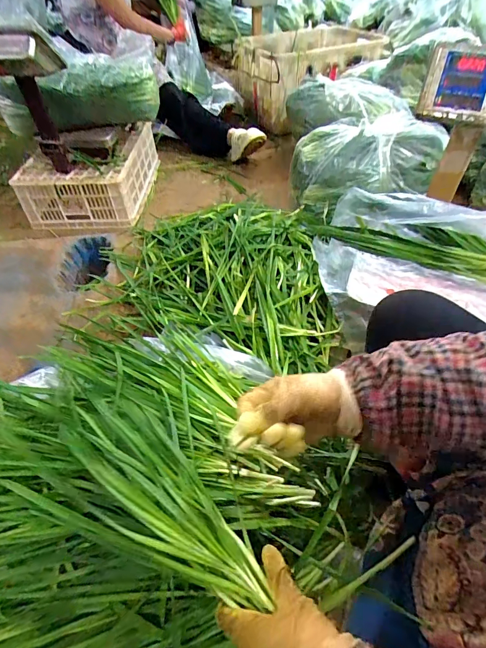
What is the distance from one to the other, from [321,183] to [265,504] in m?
0.954

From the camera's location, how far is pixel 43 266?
971 millimetres

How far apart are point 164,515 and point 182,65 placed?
2.003 m

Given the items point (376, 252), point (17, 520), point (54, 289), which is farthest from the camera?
point (54, 289)

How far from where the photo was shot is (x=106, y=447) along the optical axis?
0.455 m

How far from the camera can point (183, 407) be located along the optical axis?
54.3 cm

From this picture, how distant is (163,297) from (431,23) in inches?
79.64

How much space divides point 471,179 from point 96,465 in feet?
4.965

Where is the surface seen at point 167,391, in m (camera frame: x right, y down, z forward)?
(-0.116, 0.105, 0.564)

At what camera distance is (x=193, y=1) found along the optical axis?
2.174 m

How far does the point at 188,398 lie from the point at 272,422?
253 millimetres

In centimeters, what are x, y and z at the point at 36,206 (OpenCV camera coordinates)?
(-73.2, -41.6, 129.6)

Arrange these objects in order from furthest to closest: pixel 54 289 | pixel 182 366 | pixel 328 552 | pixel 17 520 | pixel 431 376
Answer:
1. pixel 54 289
2. pixel 182 366
3. pixel 328 552
4. pixel 17 520
5. pixel 431 376

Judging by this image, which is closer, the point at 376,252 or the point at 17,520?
the point at 17,520

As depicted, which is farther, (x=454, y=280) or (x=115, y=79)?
(x=115, y=79)

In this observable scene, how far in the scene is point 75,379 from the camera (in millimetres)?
582

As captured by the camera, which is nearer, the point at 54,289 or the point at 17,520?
the point at 17,520

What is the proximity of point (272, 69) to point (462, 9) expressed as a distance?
93.9 centimetres

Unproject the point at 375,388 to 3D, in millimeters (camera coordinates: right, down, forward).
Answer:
(120, 59, 332)

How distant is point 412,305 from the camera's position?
485 mm

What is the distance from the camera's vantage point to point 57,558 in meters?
0.415

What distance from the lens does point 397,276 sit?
708mm

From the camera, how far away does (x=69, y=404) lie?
540 millimetres
